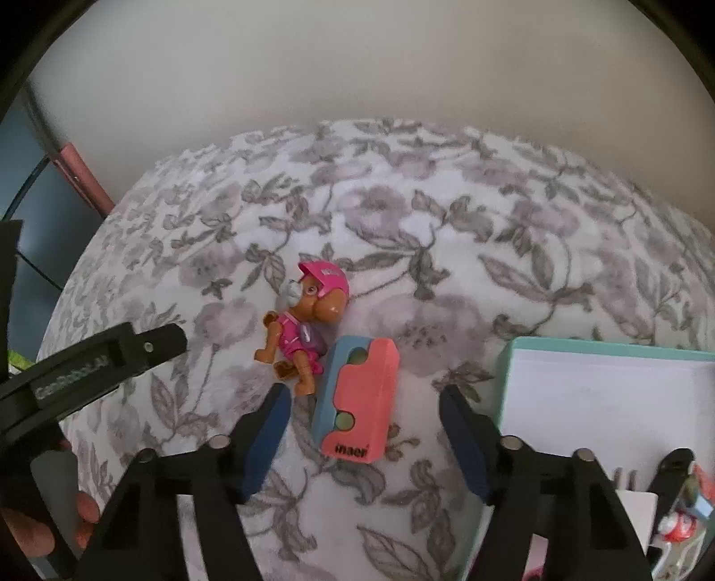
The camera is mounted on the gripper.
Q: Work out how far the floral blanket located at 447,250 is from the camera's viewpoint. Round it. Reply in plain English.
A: Measured from the camera, the floral blanket located at 447,250 is 19 centimetres away.
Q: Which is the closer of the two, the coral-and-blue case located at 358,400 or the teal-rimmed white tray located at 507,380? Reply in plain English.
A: Between the coral-and-blue case located at 358,400 and the teal-rimmed white tray located at 507,380, the lens is nearest to the teal-rimmed white tray.
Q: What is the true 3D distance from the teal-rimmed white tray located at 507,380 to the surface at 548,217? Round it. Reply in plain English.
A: The teal-rimmed white tray located at 507,380 and the surface at 548,217 are 17 centimetres apart.
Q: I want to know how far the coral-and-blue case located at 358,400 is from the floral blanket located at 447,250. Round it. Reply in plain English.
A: Straight-line distance, the coral-and-blue case located at 358,400 to the floral blanket located at 447,250: 12 centimetres.
